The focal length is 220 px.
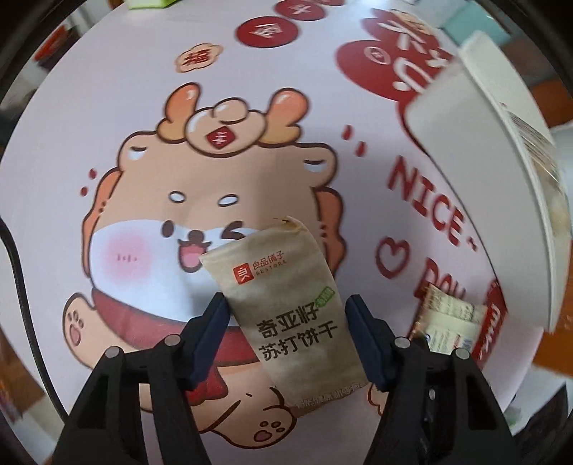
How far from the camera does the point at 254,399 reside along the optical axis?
0.12m

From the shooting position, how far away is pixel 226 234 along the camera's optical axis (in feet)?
0.39

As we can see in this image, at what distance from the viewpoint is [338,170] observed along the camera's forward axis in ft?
0.43

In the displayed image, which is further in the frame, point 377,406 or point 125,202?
point 377,406

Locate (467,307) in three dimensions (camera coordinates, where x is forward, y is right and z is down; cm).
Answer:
(12.1, 14.2, 5.0)

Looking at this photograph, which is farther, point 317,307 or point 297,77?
point 297,77

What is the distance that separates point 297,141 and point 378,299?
11.4 centimetres

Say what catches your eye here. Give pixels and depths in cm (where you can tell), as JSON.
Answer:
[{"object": "soda cracker packet", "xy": [294, 314], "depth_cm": 10.5}, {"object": "tablecloth", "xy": [107, 107]}]

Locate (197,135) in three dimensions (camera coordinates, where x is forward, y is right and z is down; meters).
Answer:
(0.118, -0.055, -0.067)

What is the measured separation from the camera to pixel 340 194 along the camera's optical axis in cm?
13.0

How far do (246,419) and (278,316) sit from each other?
9.7 cm

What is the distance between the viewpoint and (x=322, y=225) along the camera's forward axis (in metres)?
0.13

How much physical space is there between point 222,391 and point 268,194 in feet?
0.43

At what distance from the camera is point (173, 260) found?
116 mm

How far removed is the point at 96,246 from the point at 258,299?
0.12 m

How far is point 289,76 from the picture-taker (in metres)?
0.13

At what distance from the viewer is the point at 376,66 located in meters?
0.14

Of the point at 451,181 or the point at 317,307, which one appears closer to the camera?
the point at 317,307
